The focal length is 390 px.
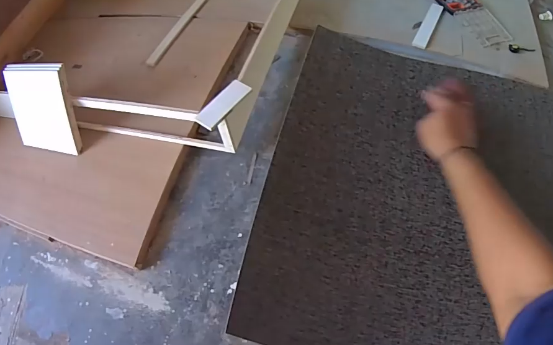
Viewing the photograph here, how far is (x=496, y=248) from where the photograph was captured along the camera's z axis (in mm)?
339

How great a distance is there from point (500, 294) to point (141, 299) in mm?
1462

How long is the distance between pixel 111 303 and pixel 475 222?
1521 millimetres

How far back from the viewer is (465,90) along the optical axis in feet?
1.883

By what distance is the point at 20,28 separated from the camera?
88.74 inches

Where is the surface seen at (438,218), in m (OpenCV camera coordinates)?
(0.212, 0.059, 0.470)

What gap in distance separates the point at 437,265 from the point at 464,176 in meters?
0.116

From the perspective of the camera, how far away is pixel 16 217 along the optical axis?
69.19 inches

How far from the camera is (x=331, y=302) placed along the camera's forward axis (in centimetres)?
39.7

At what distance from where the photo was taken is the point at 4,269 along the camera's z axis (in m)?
1.606

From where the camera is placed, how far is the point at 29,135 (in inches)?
70.25

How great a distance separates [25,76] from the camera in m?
1.551

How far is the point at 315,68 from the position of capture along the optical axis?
569mm

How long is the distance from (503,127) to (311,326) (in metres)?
0.441

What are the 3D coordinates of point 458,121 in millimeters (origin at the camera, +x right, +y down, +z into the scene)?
(257, -77, 500)

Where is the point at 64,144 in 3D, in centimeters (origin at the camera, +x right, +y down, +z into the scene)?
(-108.8, -15.8, 174.1)
